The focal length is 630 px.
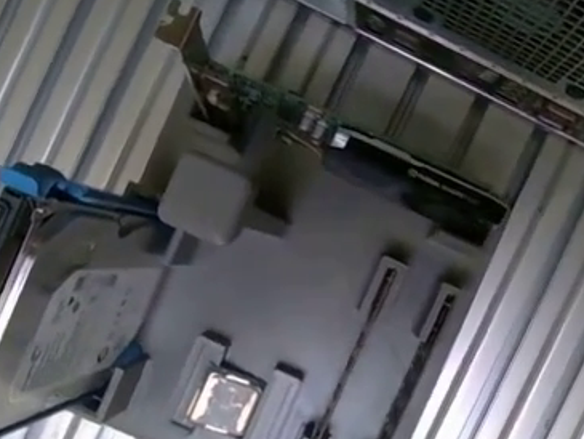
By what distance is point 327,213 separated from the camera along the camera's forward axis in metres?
0.368

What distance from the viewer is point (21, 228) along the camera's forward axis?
23.5cm

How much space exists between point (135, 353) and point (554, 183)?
0.264 meters

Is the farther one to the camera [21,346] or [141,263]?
[141,263]

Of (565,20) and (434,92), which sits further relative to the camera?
(434,92)

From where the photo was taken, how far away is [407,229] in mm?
363

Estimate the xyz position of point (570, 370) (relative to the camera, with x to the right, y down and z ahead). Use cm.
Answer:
(16.6, 9.0, 35.5)

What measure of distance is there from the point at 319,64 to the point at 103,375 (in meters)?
0.214

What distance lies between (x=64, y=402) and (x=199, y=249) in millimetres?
110

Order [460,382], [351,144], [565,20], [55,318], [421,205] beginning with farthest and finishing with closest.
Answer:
[460,382] → [421,205] → [351,144] → [55,318] → [565,20]

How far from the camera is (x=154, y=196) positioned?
344mm

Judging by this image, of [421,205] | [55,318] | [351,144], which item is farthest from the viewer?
[421,205]

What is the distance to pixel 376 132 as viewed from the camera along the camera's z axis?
37.6 centimetres

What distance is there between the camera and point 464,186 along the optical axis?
11.48 inches

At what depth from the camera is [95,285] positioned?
0.963 feet

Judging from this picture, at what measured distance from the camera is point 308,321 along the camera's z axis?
1.203 ft

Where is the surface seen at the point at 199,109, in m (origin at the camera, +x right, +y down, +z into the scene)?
(-0.048, -0.057, 0.346)

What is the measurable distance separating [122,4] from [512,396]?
0.328 m

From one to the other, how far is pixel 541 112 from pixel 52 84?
28.4 cm

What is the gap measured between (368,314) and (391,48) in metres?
0.154

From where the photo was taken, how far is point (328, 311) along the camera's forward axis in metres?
0.366

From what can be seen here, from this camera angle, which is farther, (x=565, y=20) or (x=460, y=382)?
(x=460, y=382)

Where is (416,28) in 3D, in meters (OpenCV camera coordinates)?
(0.064, -0.096, 0.323)
